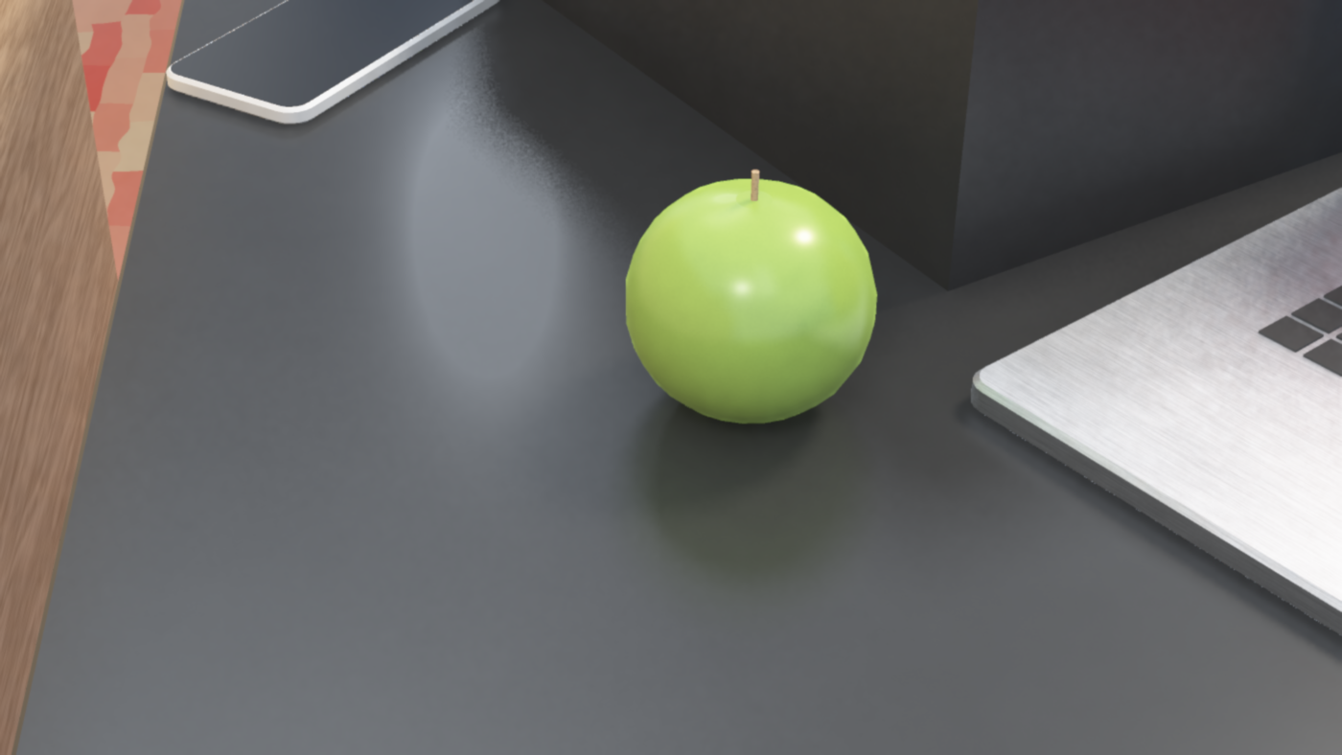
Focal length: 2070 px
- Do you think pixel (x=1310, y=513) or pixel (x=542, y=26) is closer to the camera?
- pixel (x=1310, y=513)
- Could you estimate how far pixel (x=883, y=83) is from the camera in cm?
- about 76.7 centimeters
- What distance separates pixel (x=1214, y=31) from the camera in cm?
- about 78.2 centimeters
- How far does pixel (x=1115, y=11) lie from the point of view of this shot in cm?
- about 74.6 centimeters
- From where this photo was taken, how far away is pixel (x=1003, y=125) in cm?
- about 74.3 centimeters
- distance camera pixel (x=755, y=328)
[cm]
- about 65.1 centimeters
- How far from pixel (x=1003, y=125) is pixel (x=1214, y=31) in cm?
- about 10.3 centimeters
